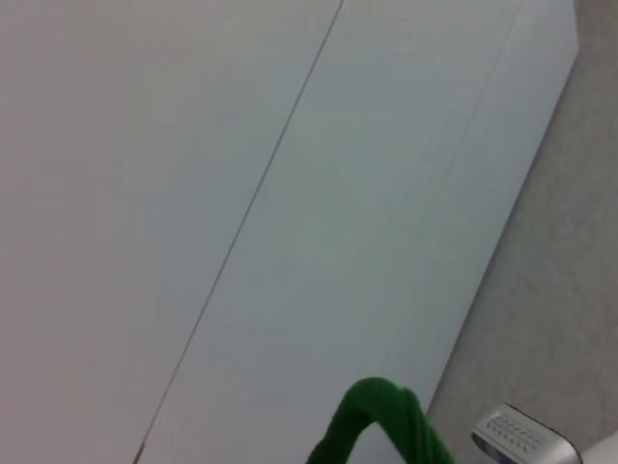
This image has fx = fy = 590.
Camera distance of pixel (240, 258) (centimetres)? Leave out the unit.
51.5
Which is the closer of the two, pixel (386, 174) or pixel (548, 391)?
pixel (386, 174)
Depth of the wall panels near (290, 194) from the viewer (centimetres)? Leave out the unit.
54.5
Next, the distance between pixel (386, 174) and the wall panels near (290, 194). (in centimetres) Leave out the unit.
17.9
